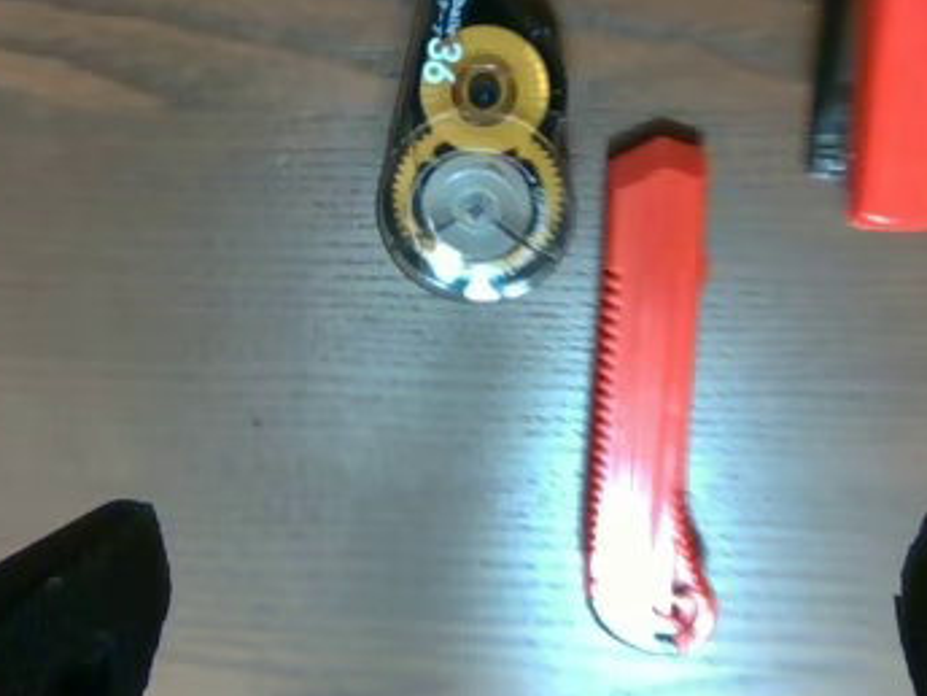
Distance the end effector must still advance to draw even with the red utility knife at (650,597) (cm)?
10.5cm.
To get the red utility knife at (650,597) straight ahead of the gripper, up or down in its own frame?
Down.
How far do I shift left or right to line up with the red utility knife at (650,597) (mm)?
Right by 35mm.
